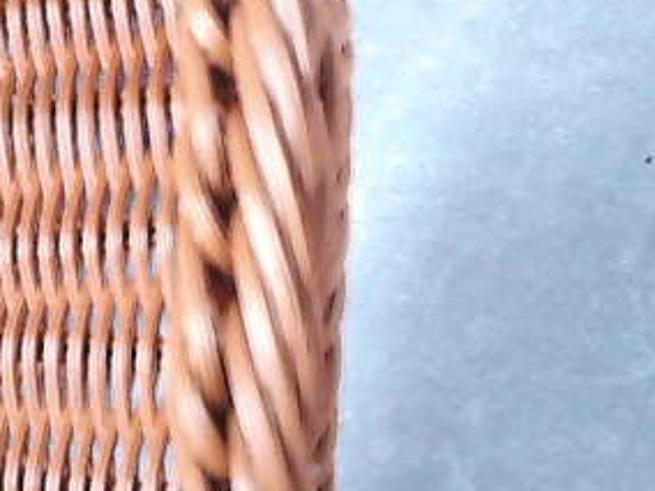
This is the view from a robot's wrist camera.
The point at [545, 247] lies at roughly 47.3 cm from the camera.
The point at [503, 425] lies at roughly 43.9 cm from the camera.
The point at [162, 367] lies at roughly 18.5 cm from the camera.
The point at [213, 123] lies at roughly 10.2 cm from the camera.
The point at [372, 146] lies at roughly 51.2 cm from the camera.
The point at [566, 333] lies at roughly 45.4 cm from the camera.
